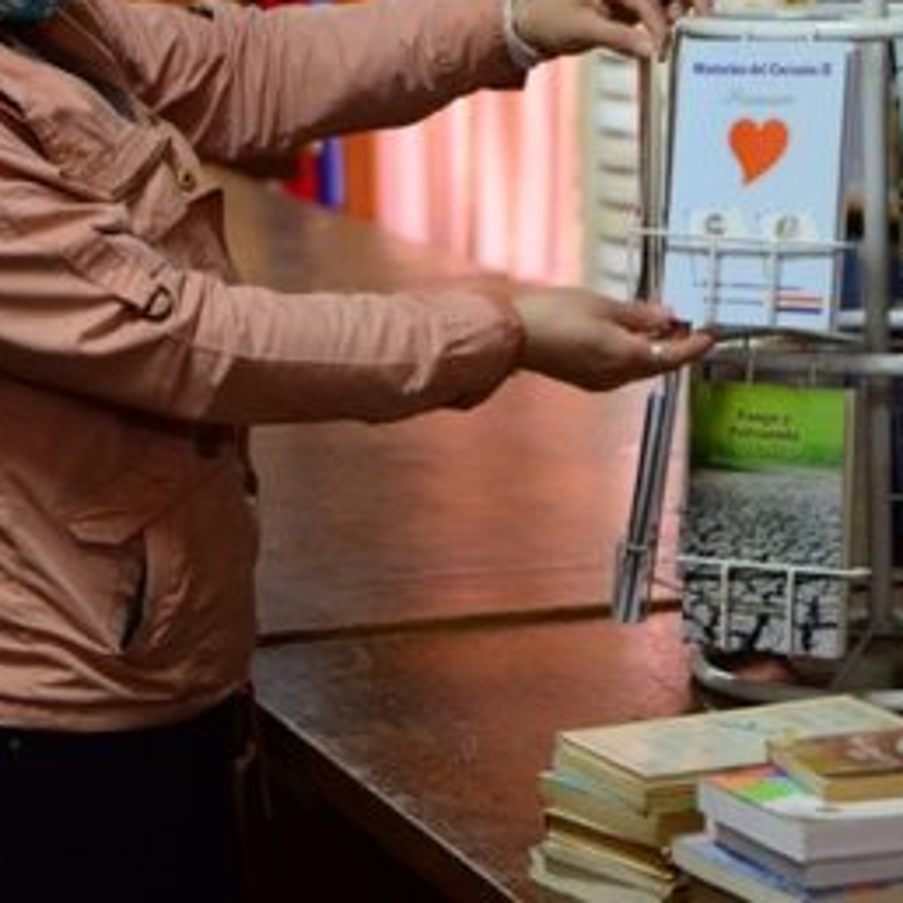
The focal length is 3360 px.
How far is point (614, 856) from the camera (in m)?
1.911
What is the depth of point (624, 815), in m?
1.920
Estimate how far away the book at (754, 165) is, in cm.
214.3
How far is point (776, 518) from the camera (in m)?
2.178
